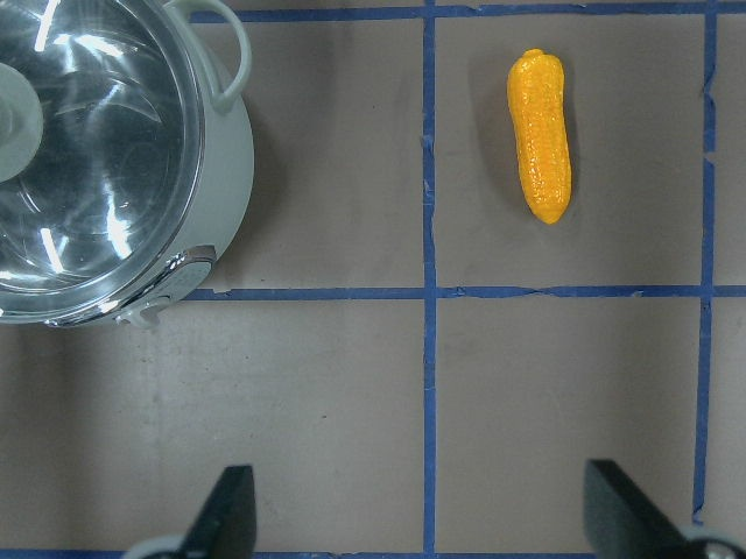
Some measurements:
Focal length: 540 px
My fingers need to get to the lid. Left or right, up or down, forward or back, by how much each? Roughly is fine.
left 22 cm, up 8 cm, forward 21 cm
